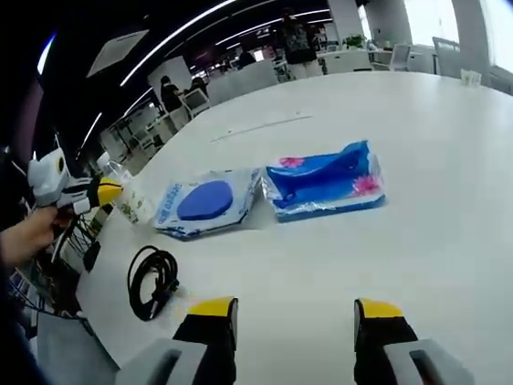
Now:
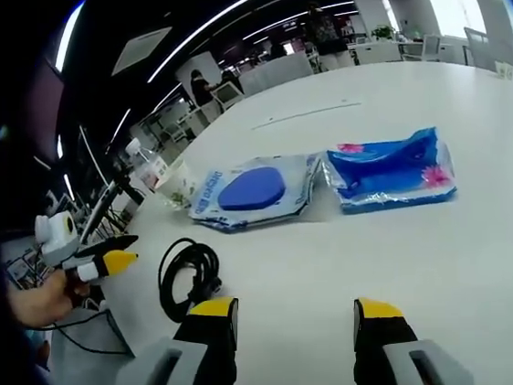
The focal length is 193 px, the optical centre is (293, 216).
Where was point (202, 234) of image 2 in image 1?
[163, 242]
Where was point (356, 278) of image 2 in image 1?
[285, 277]
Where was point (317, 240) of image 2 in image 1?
[255, 245]
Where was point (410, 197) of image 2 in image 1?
[338, 206]
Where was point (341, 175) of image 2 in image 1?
[278, 187]
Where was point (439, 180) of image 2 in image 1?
[369, 189]
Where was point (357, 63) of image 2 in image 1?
[325, 72]
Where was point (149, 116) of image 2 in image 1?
[119, 121]
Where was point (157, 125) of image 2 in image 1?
[126, 131]
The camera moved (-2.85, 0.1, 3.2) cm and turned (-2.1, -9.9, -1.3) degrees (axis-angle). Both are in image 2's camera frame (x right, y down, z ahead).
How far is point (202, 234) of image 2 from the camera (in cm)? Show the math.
Match in image 1: (163, 242)
Lens distortion: too large to triangulate
Depth by eye ~ 26.2 cm
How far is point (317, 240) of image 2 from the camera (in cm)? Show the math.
Match in image 1: (255, 245)
Lens distortion: small
Without the rotation = (255, 245) rotated by (2.1, 9.9, 1.3) degrees = (288, 237)
Shift in x = 288 - 317 = -29 px
Pixels from centre = 288 - 293 = -5 px
Depth = (focal length * move right - pixels from centre * move ahead) / shift = (193 * (-2.85) - (-5) * 3.2) / (-29) = (-550.05 - (-16)) / (-29) = -534.05 / (-29) = 18.4 cm
